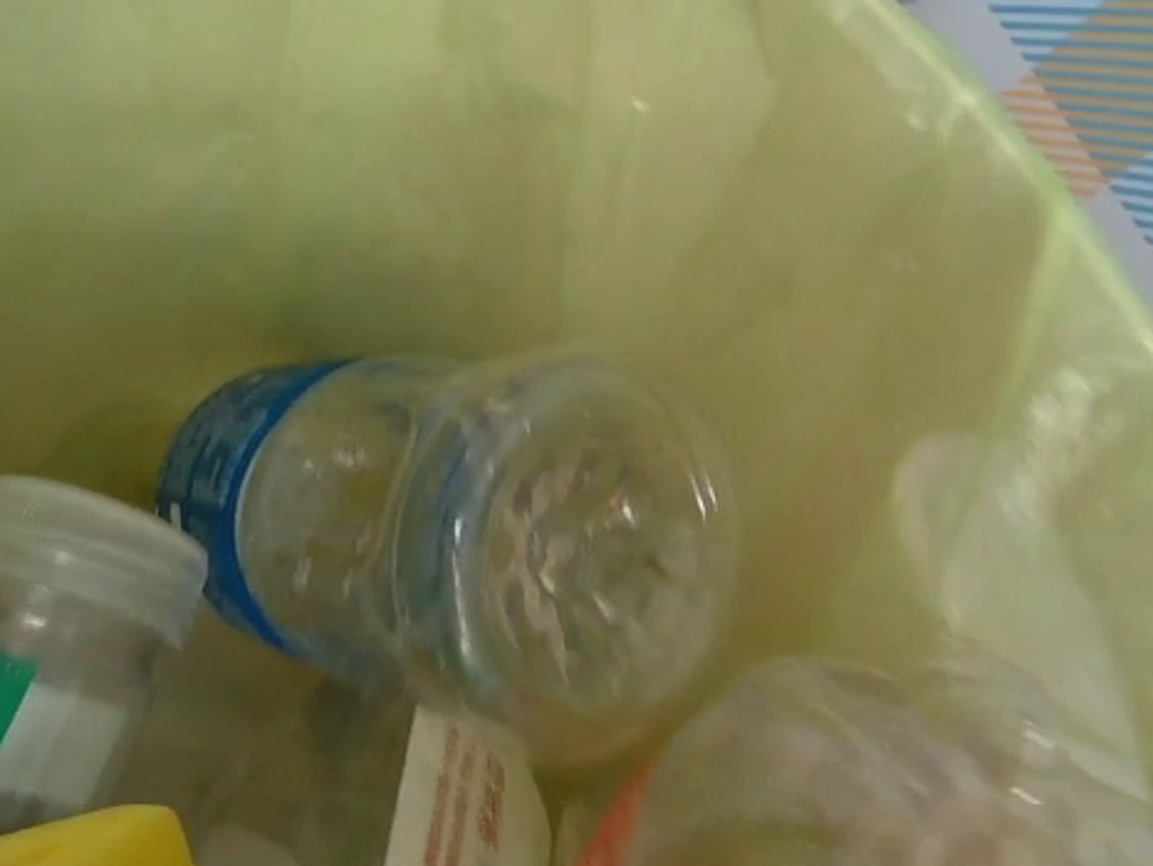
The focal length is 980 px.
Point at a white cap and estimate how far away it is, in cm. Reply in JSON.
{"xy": [65, 538], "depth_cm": 15.5}
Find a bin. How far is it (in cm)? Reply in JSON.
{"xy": [218, 134], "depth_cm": 16.6}
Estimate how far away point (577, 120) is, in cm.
15.5
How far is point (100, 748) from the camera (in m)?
0.160
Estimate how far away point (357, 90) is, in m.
0.159
